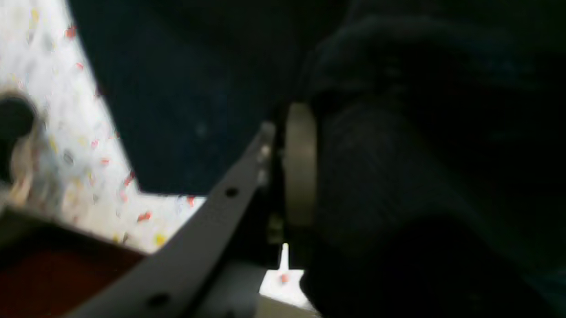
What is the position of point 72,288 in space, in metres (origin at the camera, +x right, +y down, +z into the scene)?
(-0.397, 0.246, 0.748)

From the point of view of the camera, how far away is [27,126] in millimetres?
367

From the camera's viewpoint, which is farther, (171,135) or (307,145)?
(171,135)

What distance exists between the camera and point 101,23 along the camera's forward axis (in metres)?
0.256

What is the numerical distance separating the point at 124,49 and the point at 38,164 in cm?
22.9

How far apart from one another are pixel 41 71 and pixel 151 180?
0.147 metres

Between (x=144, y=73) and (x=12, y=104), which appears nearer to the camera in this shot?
(x=144, y=73)

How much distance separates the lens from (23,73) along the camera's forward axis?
1.168ft

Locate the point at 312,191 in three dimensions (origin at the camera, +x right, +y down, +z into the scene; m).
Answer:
(0.007, 0.008, 0.089)

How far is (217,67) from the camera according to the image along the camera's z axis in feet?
0.718

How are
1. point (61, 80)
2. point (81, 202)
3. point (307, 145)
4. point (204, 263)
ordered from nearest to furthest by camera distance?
point (204, 263), point (307, 145), point (61, 80), point (81, 202)

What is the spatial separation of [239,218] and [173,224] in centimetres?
25.6

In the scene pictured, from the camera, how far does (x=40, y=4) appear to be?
30.3 centimetres

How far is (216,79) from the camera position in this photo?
0.223m

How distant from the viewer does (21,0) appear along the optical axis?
0.317 meters

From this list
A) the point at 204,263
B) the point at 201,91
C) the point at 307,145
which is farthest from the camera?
the point at 201,91

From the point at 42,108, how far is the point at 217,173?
211mm

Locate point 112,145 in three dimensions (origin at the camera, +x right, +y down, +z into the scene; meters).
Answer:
(-0.138, -0.011, 0.323)

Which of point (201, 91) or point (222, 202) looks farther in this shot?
point (201, 91)

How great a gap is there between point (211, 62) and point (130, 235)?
213mm

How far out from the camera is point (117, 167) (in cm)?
33.3

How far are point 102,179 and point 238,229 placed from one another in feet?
1.037

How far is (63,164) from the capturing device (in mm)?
382
